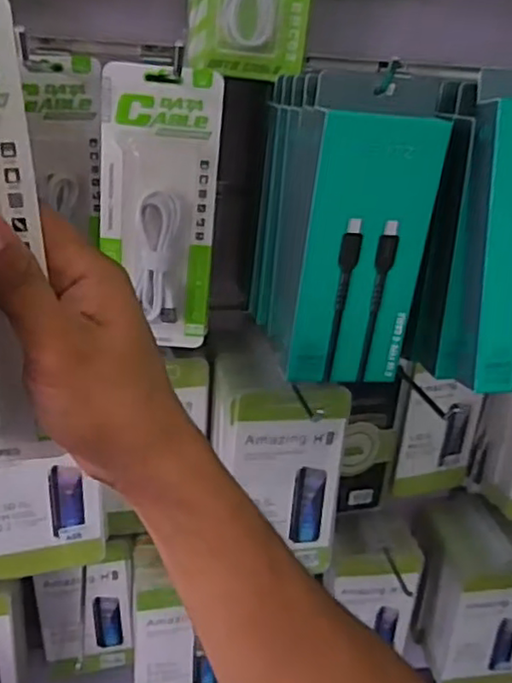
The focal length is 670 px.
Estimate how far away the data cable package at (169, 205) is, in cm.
47.3
